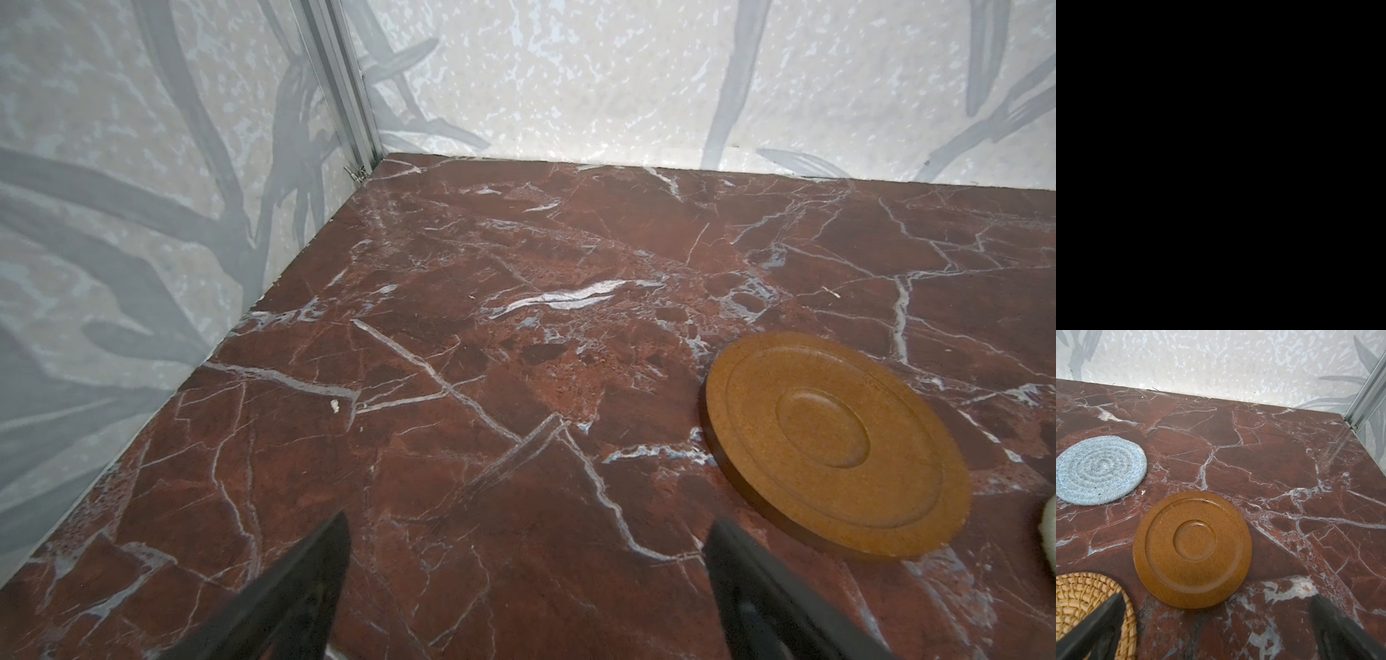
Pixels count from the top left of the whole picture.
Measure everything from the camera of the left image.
Question: How far forward is the amber coaster at <838, 443>, measured from the fingertips along where the gripper points? Roughly is fine.
Answer: Approx. 7 centimetres

Question: Sideways move to line up with the amber coaster at <838, 443>, please. Roughly is fine.
Answer: Right: 15 centimetres

